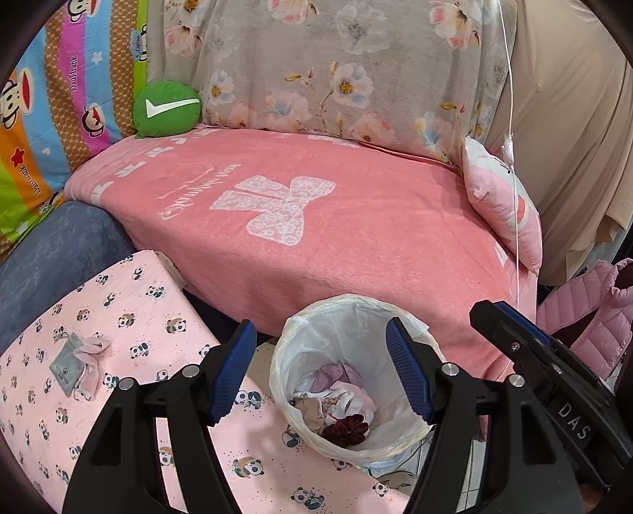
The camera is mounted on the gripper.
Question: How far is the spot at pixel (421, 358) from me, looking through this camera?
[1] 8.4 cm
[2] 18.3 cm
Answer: 1

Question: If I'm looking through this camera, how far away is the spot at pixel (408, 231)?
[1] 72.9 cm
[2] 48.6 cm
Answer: 2

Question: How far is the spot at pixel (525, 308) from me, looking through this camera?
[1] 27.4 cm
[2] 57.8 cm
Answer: 2

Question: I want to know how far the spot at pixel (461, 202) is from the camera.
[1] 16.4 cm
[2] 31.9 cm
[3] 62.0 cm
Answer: 3

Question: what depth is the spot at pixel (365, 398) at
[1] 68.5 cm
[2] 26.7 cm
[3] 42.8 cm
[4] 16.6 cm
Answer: 3

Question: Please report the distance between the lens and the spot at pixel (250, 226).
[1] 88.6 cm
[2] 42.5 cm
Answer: 2

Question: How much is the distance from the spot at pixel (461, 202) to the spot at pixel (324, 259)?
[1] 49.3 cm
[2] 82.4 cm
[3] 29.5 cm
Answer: 1

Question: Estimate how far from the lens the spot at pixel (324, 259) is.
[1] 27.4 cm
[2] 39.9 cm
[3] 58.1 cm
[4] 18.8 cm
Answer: 2

